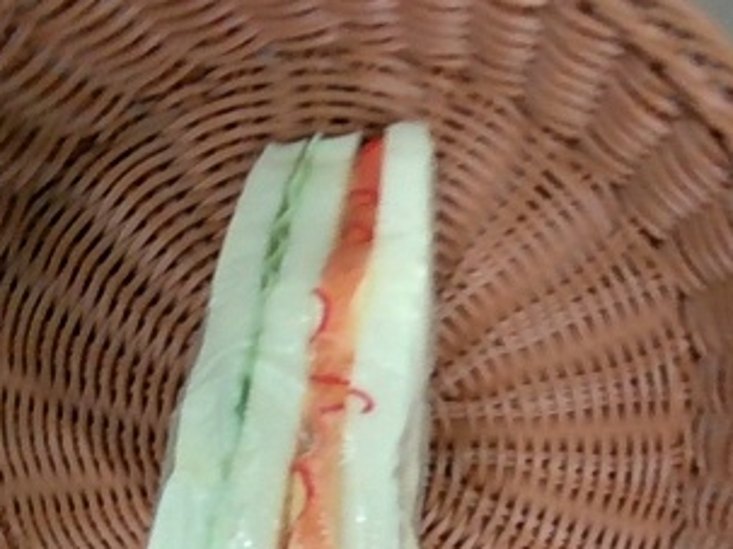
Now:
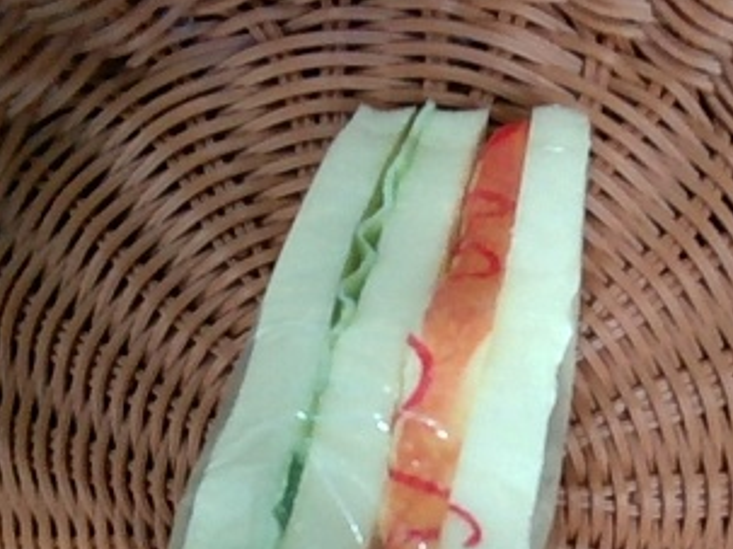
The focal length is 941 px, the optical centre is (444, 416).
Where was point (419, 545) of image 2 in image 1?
[330, 415]
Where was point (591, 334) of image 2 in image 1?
[463, 285]
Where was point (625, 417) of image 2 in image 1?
[498, 343]
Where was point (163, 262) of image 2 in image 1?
[142, 281]
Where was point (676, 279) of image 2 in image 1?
[518, 235]
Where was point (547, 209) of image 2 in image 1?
[402, 192]
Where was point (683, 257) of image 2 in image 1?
[521, 219]
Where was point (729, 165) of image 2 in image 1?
[544, 147]
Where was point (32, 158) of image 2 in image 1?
[36, 219]
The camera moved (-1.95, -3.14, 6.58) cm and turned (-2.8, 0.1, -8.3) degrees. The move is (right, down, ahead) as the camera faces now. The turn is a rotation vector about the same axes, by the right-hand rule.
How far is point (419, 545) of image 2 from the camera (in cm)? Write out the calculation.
Same point in image 1: (330, 415)
Lens distortion: small
With the camera's turn undone = (330, 415) rotated by (2.8, -0.1, 8.3) degrees = (333, 353)
Shift in y = 353 - 545 = -192 px
Pixels from centre = 353 - 416 = -63 px
Depth = (focal length · move down - pixels from centre · move ahead) / shift = (941 · (-3.14) - (-63) · 6.58) / (-192) = (-2954.74 - (-414.54)) / (-192) = -2540.2 / (-192) = 13.2 cm
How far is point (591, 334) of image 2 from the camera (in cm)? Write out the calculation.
Same point in image 1: (463, 285)
Lens distortion: small
With the camera's turn undone = (463, 285) rotated by (2.8, -0.1, 8.3) degrees = (484, 242)
Shift in x = 484 - 591 = -107 px
Pixels from centre = 484 - 444 = 40 px
Depth = (focal length · move right - pixels from centre · move ahead) / shift = (941 · (-1.95) - 40 · 6.58) / (-107) = (-1834.95 - 263.2) / (-107) = -2098.15 / (-107) = 19.6 cm
